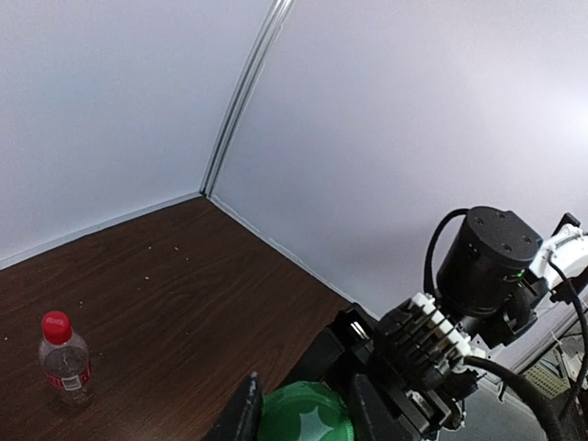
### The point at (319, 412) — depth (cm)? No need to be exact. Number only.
8

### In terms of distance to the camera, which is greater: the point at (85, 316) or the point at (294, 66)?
point at (294, 66)

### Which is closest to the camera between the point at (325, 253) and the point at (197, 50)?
point at (197, 50)

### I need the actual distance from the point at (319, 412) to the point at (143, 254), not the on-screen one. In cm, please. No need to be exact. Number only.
57

